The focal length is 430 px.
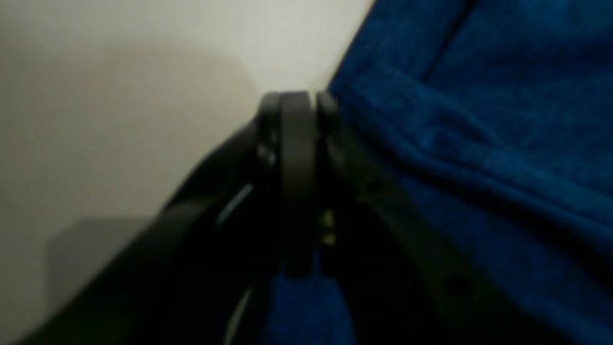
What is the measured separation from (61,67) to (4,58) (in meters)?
0.023

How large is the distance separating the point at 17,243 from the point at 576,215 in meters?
0.167

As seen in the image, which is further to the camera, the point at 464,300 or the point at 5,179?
the point at 5,179

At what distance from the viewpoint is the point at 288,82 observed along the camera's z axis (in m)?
0.129

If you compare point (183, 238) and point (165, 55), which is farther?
point (165, 55)

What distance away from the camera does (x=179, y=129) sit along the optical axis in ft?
0.437

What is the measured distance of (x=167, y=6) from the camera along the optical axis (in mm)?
135

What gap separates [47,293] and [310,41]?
0.116 meters

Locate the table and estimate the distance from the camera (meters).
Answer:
(55, 12), 0.140 meters

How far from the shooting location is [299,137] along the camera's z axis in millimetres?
99

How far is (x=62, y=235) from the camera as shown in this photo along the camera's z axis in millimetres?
138

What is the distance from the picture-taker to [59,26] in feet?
0.459

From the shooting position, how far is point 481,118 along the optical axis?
4.78 inches

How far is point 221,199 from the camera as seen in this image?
0.261 ft

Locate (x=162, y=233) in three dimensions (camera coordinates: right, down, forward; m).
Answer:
(-0.023, 0.010, 0.070)

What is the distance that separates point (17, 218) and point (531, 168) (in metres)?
0.159

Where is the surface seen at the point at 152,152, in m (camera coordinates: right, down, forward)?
(-0.048, -0.007, 0.134)

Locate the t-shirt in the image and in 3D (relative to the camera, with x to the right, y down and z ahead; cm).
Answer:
(570, 91), at (7.4, -2.3, 12.1)
